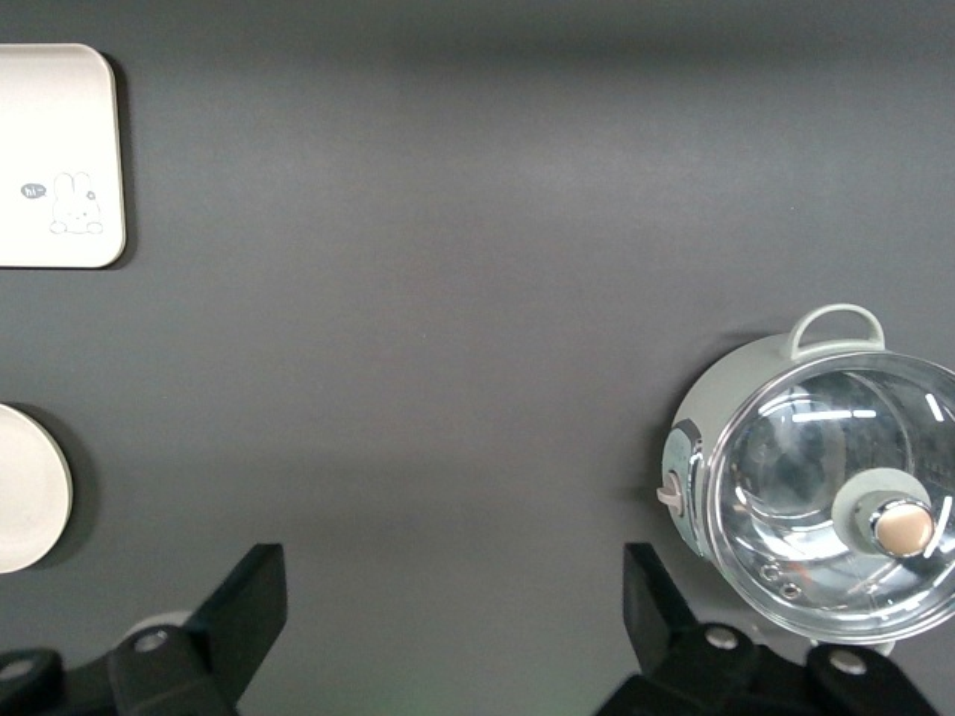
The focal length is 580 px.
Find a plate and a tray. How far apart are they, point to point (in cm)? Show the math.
Plate: at (23, 490), depth ≈ 64.7 cm
Tray: at (52, 157), depth ≈ 60.0 cm
Difference across the image ≈ 36.6 cm
Depth difference = 64.7 - 60.0 = 4.7 cm
Total distance = sqrt(difference across the image^2 + depth difference^2) = sqrt(36.6^2 + 4.7^2) = 36.9 cm
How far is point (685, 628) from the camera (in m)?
0.112
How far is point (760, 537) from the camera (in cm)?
52.0
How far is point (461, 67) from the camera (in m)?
0.564
